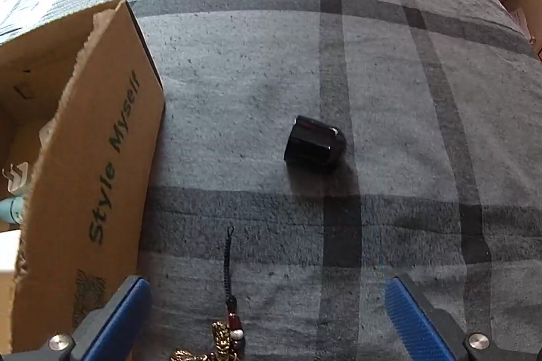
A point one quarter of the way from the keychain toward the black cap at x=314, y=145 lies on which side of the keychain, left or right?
right

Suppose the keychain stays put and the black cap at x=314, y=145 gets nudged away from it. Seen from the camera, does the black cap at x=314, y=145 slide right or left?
right

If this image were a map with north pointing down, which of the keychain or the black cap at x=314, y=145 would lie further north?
the keychain

